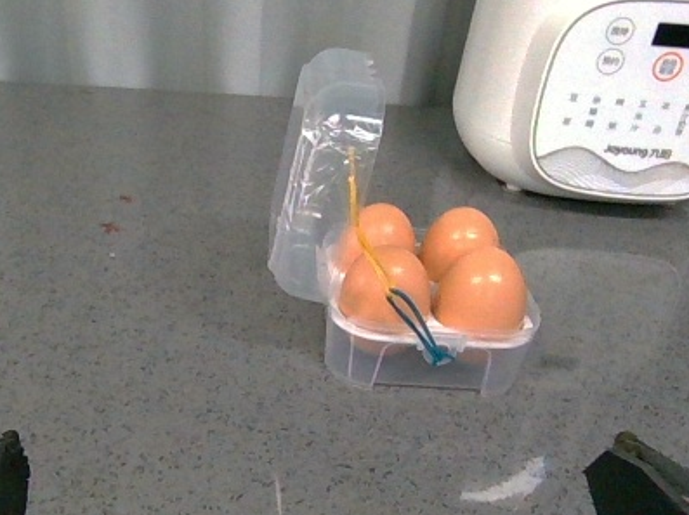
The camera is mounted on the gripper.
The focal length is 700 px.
Along the gripper's pointing direction, the egg at <481, 292> lies ahead of the fingertips by 19.7 cm.
Centering the tool tip on the egg at <481, 292> calls for a sideways translation of 9.7 cm to the right.
